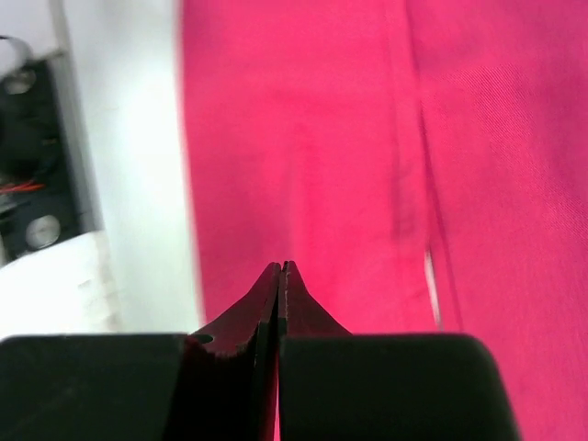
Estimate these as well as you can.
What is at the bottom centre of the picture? It is the robot's dark gripper, with its fingers pointing up into the view.
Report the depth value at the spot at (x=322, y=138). 30.0 centimeters.
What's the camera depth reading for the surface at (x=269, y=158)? 31.2 centimeters.
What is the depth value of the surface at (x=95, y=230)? 34.9 centimeters.
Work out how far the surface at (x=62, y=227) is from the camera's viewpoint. 35.6 centimeters.
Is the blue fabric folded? The fabric is pink, not blue.
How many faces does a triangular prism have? A triangular prism has five faces.
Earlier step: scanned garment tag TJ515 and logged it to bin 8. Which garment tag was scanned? Tag TJ515.
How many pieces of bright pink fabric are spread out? There appears to be one piece of bright pink fabric.
